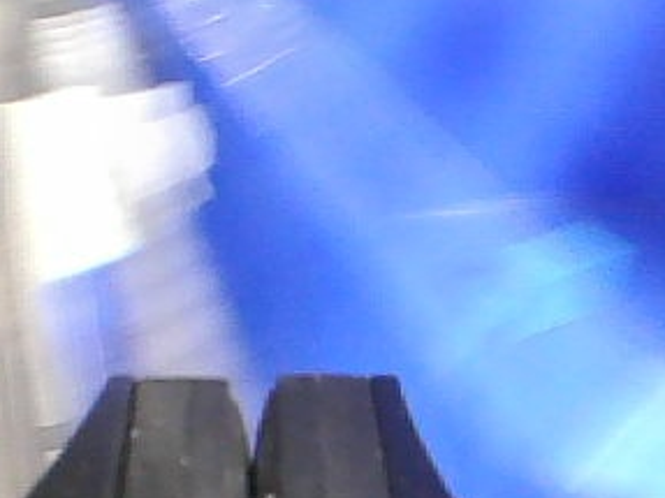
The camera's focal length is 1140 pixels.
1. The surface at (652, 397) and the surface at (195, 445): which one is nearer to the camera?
surface at (195, 445)
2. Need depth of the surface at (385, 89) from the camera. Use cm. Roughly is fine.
59
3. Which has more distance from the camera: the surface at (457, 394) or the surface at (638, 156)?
surface at (638, 156)
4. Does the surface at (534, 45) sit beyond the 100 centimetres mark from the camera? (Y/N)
N
